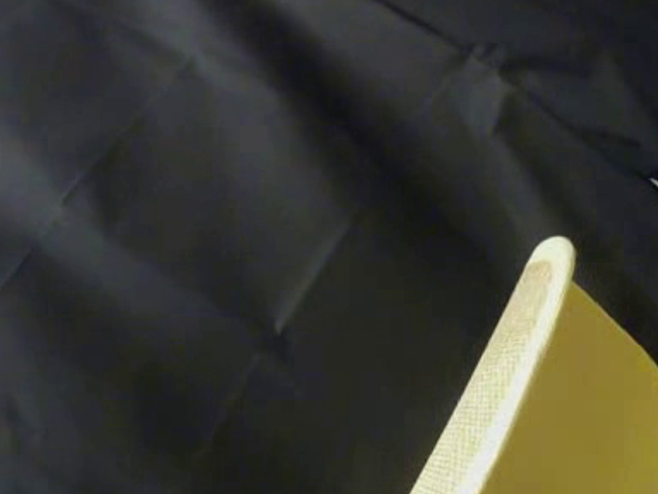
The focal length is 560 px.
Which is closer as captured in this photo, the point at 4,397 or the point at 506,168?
the point at 4,397

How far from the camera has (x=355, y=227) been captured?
0.790m

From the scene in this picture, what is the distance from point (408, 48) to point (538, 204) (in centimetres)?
34.6

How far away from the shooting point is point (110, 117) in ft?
2.425

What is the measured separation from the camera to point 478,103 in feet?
2.724

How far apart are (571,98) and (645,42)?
173 millimetres

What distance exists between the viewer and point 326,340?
738mm

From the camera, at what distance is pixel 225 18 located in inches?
32.74

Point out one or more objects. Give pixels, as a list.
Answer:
- lid (475, 433)

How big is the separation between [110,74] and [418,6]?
480 mm

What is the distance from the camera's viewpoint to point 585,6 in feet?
2.161

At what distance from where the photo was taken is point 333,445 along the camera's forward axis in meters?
0.702

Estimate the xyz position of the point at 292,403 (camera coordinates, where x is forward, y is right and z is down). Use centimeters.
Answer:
(70.3, -5.0, 23.2)

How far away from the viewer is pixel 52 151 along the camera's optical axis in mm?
706

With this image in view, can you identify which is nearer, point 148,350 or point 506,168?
point 148,350

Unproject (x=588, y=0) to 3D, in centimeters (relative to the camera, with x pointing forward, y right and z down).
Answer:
(64.8, 33.7, -40.9)

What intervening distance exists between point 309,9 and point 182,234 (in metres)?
0.462
